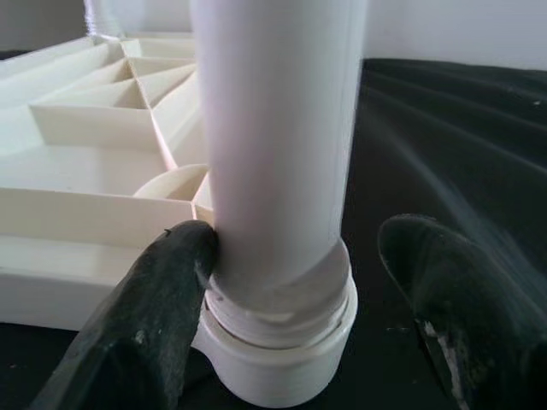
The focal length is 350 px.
What distance separates point (482, 67) from the camera? Measure in cm. No need to be exact.

approximately 48 centimetres

Who's closer to the camera, point (325, 348) or point (93, 318)?

point (93, 318)

depth of the round socket located at (282, 342)
Measure in cm. No need to be exact.

approximately 9 centimetres

Find which of point (225, 175) and point (347, 320) lies farther from the camera.

point (347, 320)

camera to point (279, 298) distance pls
Measure in cm. No need to be exact.

approximately 9 centimetres

How far do you reckon the round socket located at (282, 342) is from point (347, 320)? Measure in cm. No need to be exact.

approximately 2 centimetres

What is the true 3D distance from point (482, 67) to point (325, 348)? Measure in cm. No need to be exact.

approximately 53 centimetres

